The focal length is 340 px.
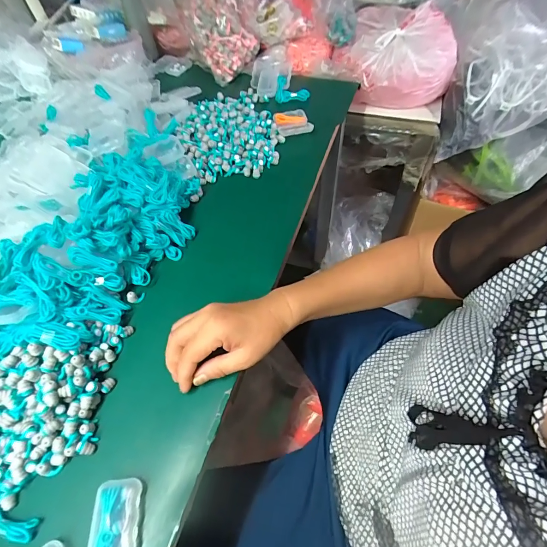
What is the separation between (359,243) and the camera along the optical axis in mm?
992

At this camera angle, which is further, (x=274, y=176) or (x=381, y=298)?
(x=274, y=176)

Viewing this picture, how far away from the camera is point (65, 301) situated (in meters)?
0.353

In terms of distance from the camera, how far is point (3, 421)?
299 mm

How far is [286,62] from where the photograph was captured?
67.2cm

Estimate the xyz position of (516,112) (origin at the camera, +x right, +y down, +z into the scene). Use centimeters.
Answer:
(50.6, -33.5, 69.9)

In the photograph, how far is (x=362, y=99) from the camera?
691 mm

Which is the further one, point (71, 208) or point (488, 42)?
point (488, 42)

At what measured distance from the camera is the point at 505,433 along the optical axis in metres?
0.209

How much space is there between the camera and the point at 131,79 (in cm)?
62.6

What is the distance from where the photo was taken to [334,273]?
1.202 ft

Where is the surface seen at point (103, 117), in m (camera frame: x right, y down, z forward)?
(-0.273, -0.251, 0.540)

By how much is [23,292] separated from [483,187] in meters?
0.921

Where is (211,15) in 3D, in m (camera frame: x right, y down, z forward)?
(-0.118, -0.487, 0.635)

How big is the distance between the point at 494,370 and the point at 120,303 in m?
0.364

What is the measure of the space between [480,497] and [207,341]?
0.230m

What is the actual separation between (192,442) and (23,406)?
0.154 metres

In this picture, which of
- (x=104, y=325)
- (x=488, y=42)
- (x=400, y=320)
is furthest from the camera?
(x=488, y=42)

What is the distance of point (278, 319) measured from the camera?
1.076ft

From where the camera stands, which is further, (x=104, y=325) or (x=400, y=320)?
(x=400, y=320)

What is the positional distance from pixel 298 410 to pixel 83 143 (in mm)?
541

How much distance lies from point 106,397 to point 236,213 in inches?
12.62

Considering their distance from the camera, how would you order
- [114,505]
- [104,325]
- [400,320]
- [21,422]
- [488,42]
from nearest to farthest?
[114,505]
[21,422]
[104,325]
[400,320]
[488,42]
